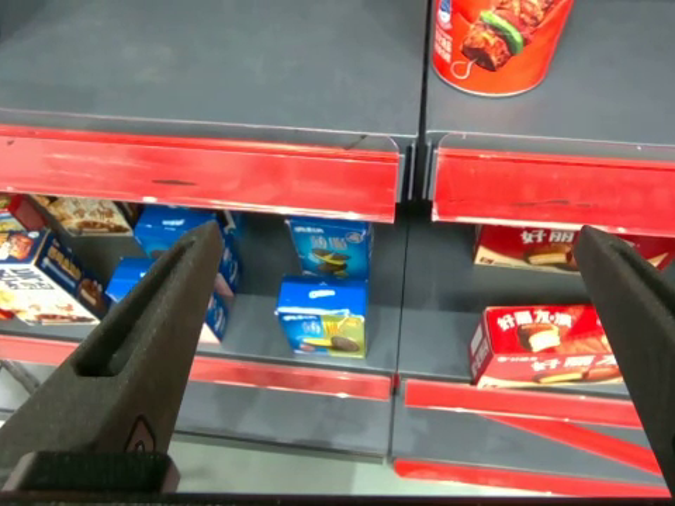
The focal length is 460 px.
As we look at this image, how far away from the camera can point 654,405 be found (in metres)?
0.088

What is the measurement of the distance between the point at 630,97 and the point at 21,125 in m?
0.350

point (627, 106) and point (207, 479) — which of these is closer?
point (627, 106)

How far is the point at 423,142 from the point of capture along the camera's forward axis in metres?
0.255

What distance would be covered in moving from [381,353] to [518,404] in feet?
0.635

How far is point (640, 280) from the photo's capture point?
0.099 meters

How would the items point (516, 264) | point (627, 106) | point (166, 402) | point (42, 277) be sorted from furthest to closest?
1. point (516, 264)
2. point (42, 277)
3. point (627, 106)
4. point (166, 402)

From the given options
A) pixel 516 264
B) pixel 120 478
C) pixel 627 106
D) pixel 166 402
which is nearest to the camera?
pixel 120 478

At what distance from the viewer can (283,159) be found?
0.852ft

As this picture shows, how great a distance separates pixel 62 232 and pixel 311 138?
0.639 m

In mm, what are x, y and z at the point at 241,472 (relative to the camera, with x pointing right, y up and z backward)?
(-219, -507, -1071)

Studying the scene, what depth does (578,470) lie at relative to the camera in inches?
35.08

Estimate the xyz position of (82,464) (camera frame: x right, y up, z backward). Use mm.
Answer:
(-34, -28, -64)

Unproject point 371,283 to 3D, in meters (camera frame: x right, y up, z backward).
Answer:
(0.053, -0.045, -0.684)

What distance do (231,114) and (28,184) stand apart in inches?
5.31

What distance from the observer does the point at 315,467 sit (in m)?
1.058

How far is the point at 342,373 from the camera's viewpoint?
0.624 metres

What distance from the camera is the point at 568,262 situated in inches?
25.10

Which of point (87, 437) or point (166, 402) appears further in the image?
point (166, 402)

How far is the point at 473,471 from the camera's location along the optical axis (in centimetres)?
92.6

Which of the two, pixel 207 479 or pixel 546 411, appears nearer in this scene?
pixel 546 411

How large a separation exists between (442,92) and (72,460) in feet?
0.844

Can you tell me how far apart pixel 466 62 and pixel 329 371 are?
0.467 metres
